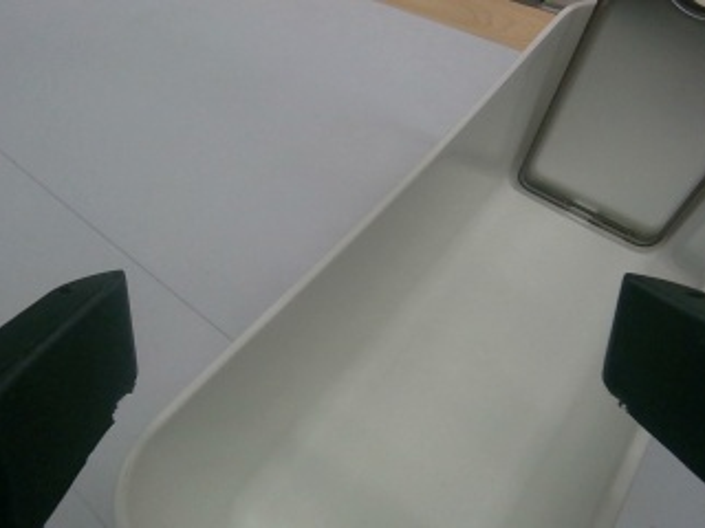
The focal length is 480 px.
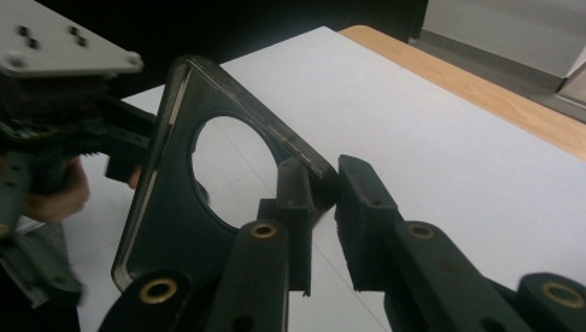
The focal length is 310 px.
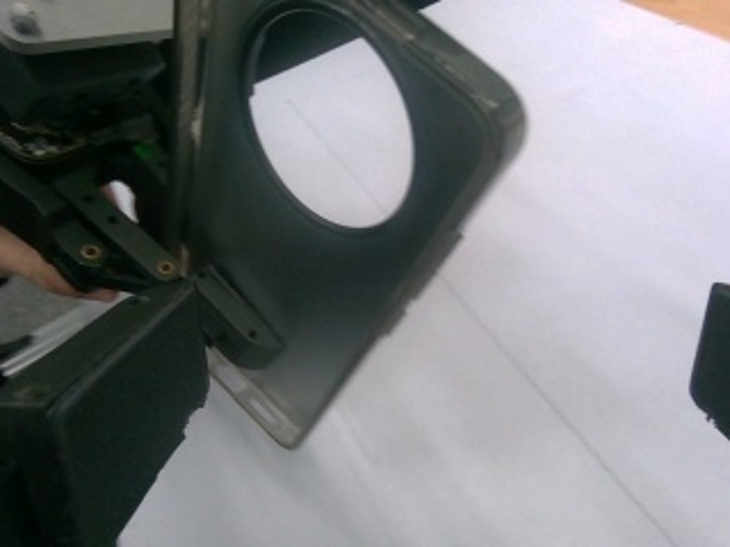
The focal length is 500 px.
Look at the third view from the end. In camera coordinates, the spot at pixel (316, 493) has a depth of 19.6 cm.
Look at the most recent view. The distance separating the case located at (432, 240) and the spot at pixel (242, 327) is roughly 8.4 cm.
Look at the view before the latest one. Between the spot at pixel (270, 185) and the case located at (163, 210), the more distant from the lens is the spot at pixel (270, 185).
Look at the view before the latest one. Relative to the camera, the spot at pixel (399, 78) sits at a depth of 46.8 cm.
